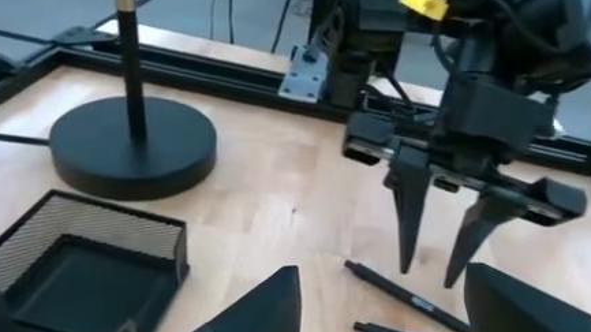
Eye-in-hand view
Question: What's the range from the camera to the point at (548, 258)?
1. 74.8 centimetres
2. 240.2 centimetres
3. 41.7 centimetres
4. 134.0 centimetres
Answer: 3.

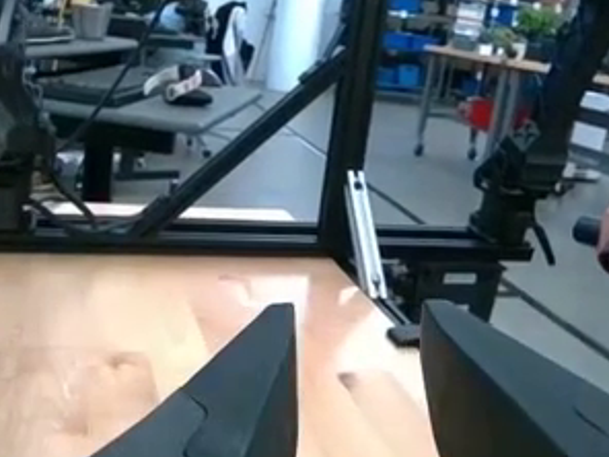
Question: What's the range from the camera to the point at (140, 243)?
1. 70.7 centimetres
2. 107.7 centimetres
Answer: 1.

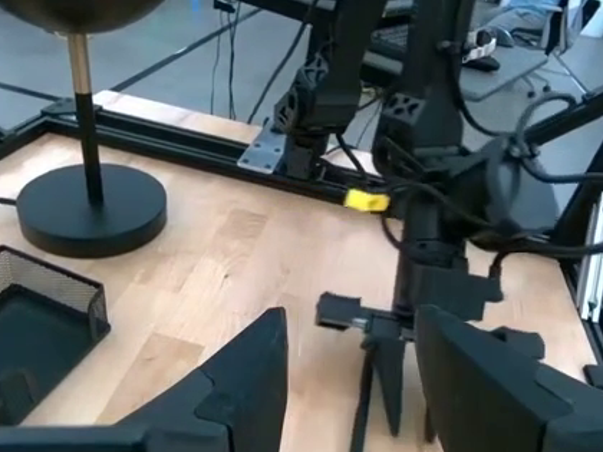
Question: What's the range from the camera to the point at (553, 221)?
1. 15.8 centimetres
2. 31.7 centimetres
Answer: 2.

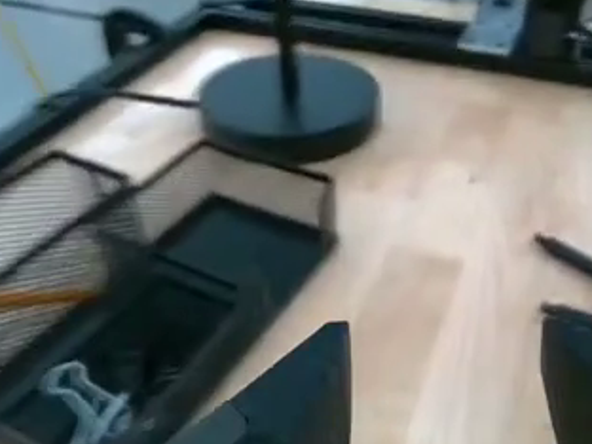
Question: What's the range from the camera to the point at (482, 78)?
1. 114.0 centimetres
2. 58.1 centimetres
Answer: 2.

